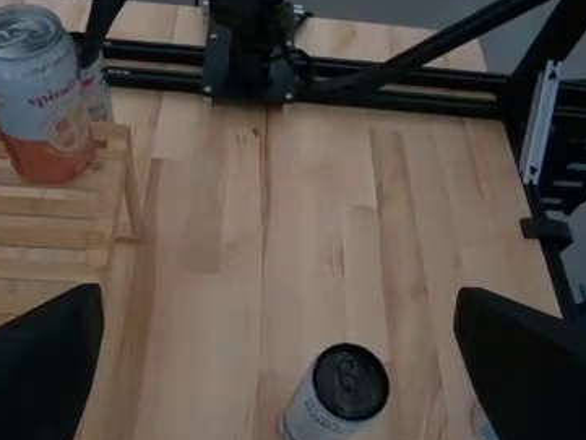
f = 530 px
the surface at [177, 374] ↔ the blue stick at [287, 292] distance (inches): Not in the image
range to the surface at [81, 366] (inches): 3.6
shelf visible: Yes
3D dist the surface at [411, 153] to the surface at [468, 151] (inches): 3.2
